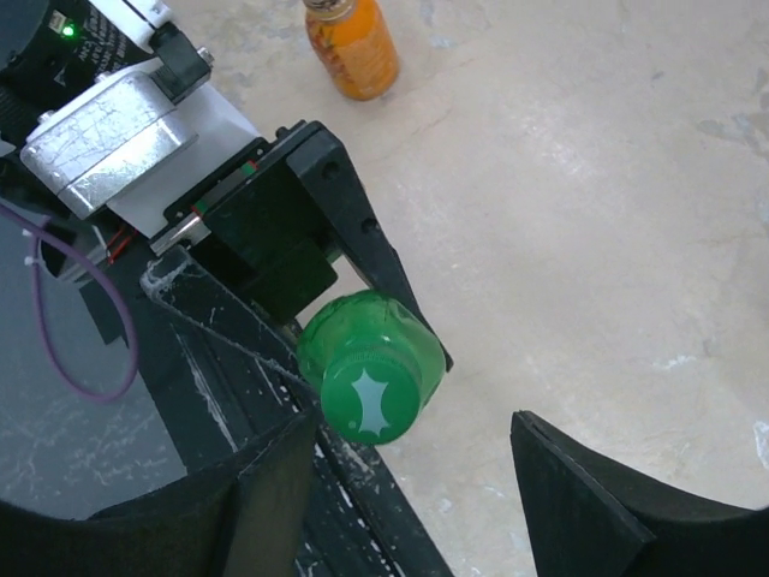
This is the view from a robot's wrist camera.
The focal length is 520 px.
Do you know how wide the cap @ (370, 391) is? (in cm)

roughly 2.9 centimetres

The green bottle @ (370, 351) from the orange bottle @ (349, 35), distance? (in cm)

roughly 33.4 centimetres

